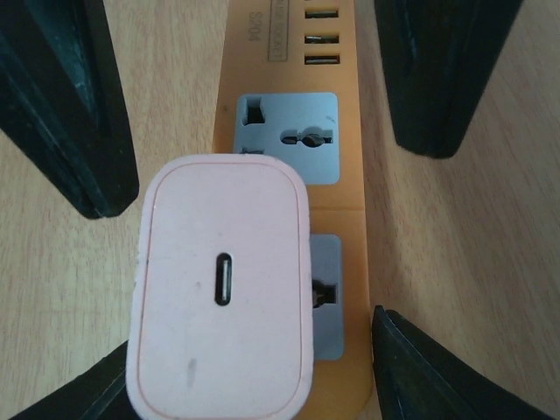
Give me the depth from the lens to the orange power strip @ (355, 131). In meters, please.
0.111
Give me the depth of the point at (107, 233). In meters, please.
0.137
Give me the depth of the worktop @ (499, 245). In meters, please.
0.126
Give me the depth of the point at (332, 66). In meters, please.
0.120
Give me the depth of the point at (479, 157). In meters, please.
0.138
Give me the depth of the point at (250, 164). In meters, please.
0.060
